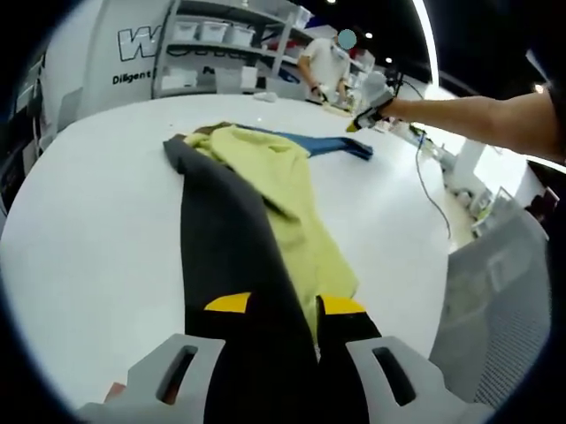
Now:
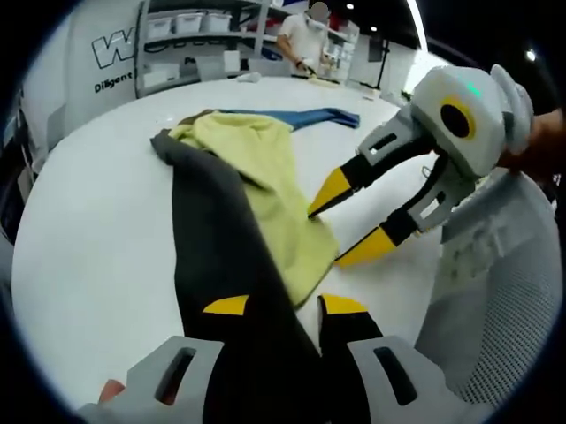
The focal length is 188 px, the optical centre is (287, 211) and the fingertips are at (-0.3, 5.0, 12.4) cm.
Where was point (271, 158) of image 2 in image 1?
[290, 183]
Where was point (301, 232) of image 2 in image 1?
[320, 264]
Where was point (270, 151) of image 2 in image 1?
[289, 175]
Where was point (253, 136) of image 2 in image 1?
[272, 157]
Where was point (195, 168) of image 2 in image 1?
[212, 180]
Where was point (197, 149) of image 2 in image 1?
[214, 161]
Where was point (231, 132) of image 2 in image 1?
[249, 149]
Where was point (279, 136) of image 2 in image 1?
[297, 161]
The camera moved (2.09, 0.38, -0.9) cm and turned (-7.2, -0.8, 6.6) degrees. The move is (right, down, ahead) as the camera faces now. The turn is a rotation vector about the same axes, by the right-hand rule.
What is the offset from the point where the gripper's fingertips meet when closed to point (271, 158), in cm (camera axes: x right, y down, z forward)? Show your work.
Match in image 1: (290, 183)
Lens distortion: small
Corrected for the turn = (290, 183) rotated by (7.2, 0.8, -6.6) degrees = (288, 158)
Shift in x = 288 − 271 = 17 px
Pixels from centre = 288 − 287 = 1 px
Depth = (focal length × move right − pixels from centre × move ahead) ÷ shift = (188 × 2.09 − 1 × (-0.9)) ÷ 17 = (392.92 − (-0.9)) ÷ 17 = 393.82 ÷ 17 = 23.2 cm
Right of the camera ≈ -2.0 cm
Down from the camera ≈ -6.7 cm
From the fingertips = (right, down, depth) − fingertips = (-2.0, -6.7, 23.2) − (-0.3, 5.0, 12.4) = (-1.7, -11.7, 10.8) cm
Would closing now pinch that exact spot? no
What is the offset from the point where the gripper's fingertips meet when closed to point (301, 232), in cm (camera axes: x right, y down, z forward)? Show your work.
Match in image 1: (320, 264)
Lens distortion: too large to triangulate
Depth by eye ≈ 16.3 cm
Right of the camera = (x − centre x) × depth ÷ focal length = (301 − 287) × 16.3 ÷ 188 = 1.2 cm
Down from the camera = (y − centre y) × depth ÷ focal length = (232 − 211) × 16.3 ÷ 188 = 1.8 cm
From the fingertips = (right, down, depth) − fingertips = (1.2, 1.8, 16.3) − (-0.3, 5.0, 12.4) = (1.5, -3.2, 3.9) cm
Would closing now pinch that exact spot? no
